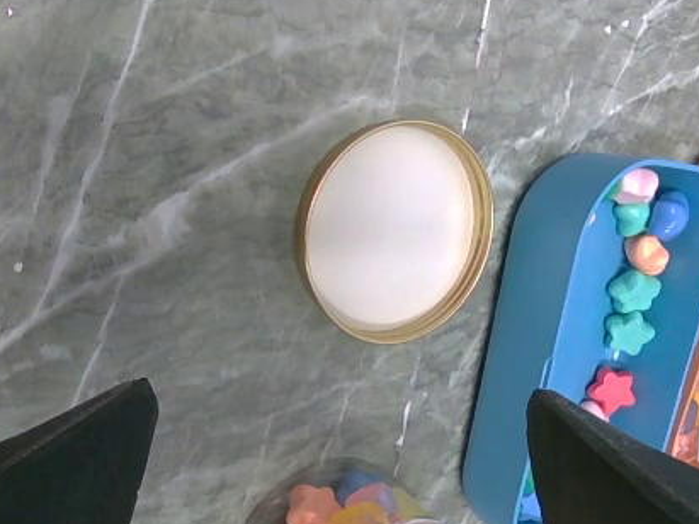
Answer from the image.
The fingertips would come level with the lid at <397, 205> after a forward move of 0.116m.
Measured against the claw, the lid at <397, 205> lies right.
